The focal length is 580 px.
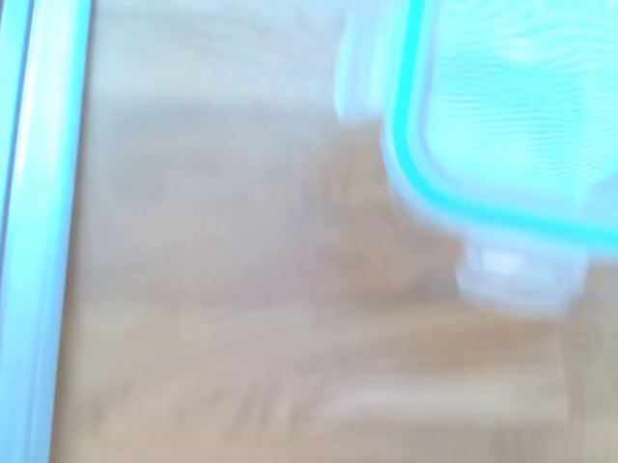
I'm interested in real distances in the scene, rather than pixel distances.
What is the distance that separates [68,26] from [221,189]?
11.4 centimetres

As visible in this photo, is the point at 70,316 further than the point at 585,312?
No

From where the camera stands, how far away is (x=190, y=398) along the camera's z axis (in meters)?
0.263

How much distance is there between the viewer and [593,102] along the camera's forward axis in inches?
12.53

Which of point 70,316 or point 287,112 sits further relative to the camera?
point 287,112

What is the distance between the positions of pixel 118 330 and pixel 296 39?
17.5 cm

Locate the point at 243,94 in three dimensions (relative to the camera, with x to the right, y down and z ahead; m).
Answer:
(-0.038, -0.073, 0.300)

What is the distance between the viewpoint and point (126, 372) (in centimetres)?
26.2

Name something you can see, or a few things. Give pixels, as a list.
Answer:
- lid (502,126)

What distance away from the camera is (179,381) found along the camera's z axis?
0.264 m

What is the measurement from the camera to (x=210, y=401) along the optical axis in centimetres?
26.4

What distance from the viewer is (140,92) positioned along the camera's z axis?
0.961 ft

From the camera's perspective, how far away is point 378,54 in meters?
0.316

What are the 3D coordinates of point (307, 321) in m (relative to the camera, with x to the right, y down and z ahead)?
(-0.005, 0.042, 0.278)

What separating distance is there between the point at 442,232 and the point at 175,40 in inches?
6.72

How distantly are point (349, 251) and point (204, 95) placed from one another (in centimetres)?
10.9

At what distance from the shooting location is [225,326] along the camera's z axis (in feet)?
0.894
